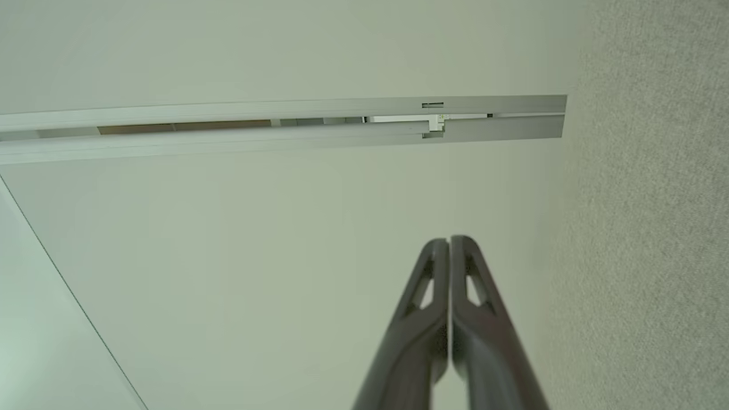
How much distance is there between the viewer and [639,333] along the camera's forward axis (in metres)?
0.240

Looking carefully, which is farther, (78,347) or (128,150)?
(78,347)

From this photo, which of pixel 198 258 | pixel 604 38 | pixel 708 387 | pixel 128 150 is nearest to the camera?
pixel 708 387

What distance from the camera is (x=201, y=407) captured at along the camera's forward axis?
4.027 ft

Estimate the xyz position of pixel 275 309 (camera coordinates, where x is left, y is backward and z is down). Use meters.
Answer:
(0.192, -1.010, 0.232)

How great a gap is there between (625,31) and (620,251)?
140mm

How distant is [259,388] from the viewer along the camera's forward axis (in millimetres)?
1162

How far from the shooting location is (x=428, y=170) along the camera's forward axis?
2.570ft

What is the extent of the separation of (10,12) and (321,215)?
1.835ft

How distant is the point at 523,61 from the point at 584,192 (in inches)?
16.03

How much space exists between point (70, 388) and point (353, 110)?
1090mm

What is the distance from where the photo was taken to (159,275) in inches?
39.10

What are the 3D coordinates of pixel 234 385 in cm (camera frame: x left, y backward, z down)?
(32.5, -116.7, 45.9)

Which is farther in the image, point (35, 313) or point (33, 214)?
point (35, 313)

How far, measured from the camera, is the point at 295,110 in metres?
0.752

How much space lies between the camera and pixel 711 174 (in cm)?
17.5

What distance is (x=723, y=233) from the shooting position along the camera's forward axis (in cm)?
16.8

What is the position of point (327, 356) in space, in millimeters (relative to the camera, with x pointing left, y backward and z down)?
(86, -1075, 363)

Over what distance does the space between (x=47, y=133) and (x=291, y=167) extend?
0.416 m

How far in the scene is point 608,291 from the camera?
0.928 ft

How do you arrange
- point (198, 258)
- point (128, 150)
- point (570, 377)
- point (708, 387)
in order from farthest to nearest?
point (198, 258) → point (128, 150) → point (570, 377) → point (708, 387)

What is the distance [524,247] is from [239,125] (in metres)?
0.571

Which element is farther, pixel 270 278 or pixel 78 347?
pixel 78 347
